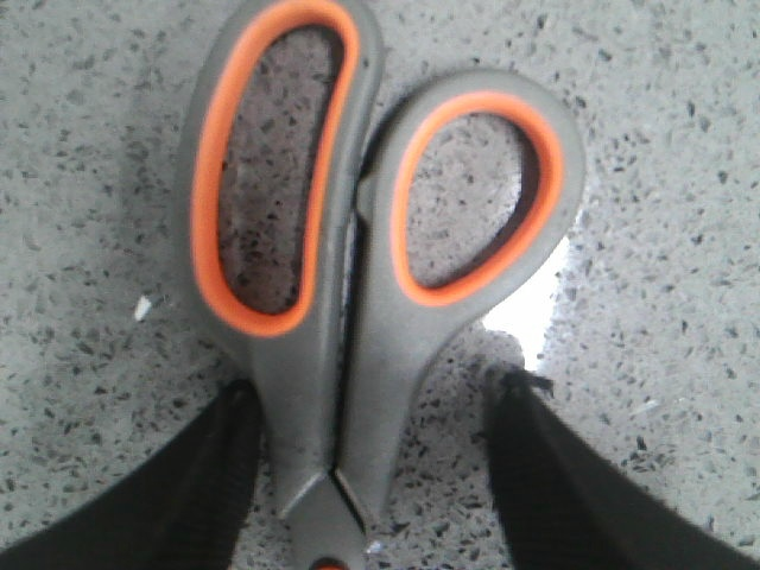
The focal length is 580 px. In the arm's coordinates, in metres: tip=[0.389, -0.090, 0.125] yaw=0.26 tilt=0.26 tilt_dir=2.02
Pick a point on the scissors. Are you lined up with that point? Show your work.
Scissors: pixel (346, 358)
Going straight down, the gripper lands at: (378, 426)
Error right in the picture ~ -0.007 m
Error up in the picture ~ 0.014 m
Picture right, in the arm's axes = (cos(yaw), sin(yaw)) = (cos(0.26), sin(0.26)) = (0.966, 0.257)
Picture up, in the arm's axes = (-sin(yaw), cos(yaw)) = (-0.257, 0.966)
Move = error right * picture right + error up * picture up = -0.007 * (0.966, 0.257) + 0.014 * (-0.257, 0.966) = (-0.010, 0.012) m
New position = tip + move = (0.389, -0.090) + (-0.010, 0.012) = (0.379, -0.078) m
Length of the move = sqrt((-0.010)**2 + 0.012**2) = 0.016 m
Lined up (within 0.02 m)? 0.016 < 0.02, so yes
